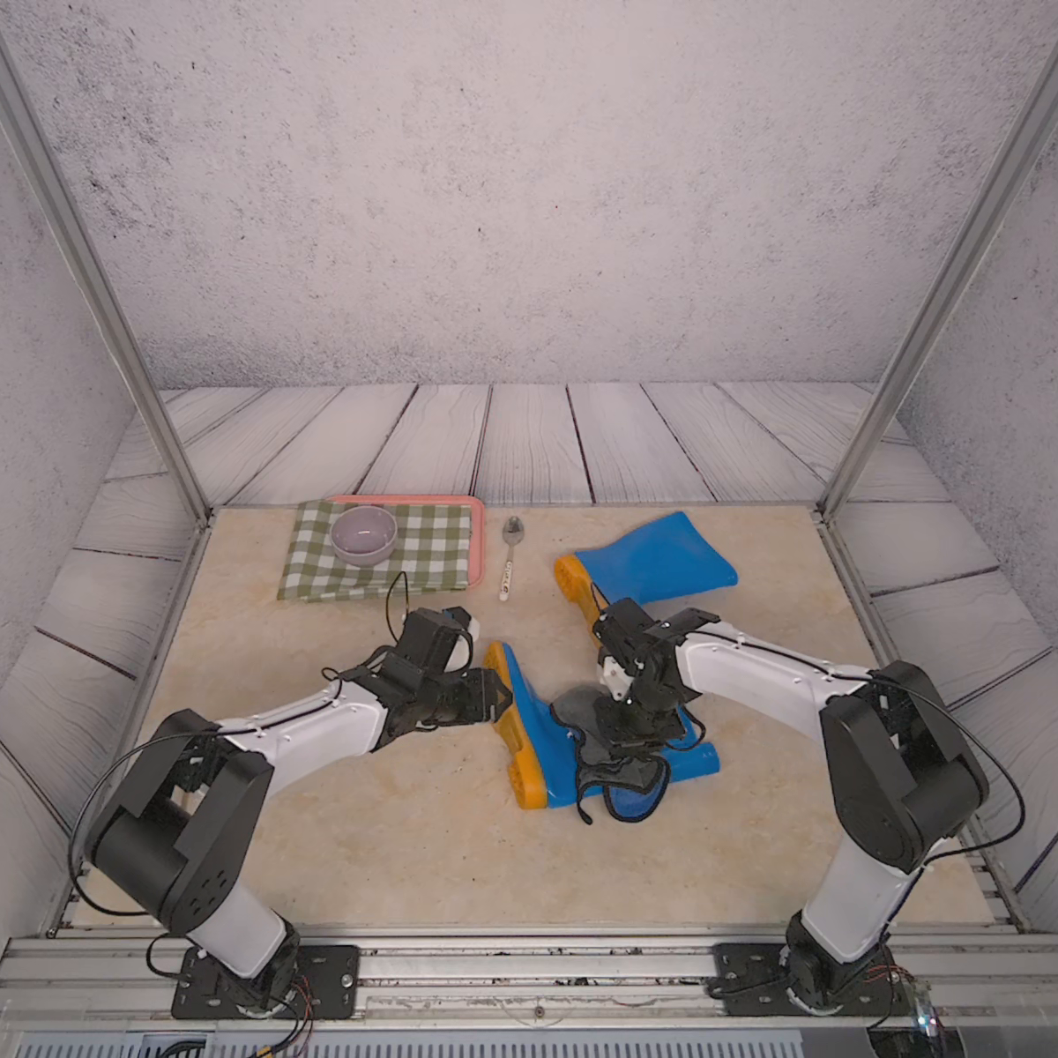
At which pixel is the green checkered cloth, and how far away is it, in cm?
(432, 552), 116.3 cm
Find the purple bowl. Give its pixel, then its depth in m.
(364, 535), 1.139 m
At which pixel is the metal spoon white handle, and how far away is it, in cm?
(512, 529), 118.1 cm
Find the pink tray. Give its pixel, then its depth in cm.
(475, 503), 122.9 cm
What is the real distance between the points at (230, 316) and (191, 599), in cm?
46.0
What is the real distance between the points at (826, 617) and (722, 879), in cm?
47.2
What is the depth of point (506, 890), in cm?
81.5
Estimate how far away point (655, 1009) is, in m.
0.73
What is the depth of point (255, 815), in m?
0.47
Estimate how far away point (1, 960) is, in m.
0.76
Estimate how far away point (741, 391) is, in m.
1.09
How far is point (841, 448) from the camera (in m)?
1.17
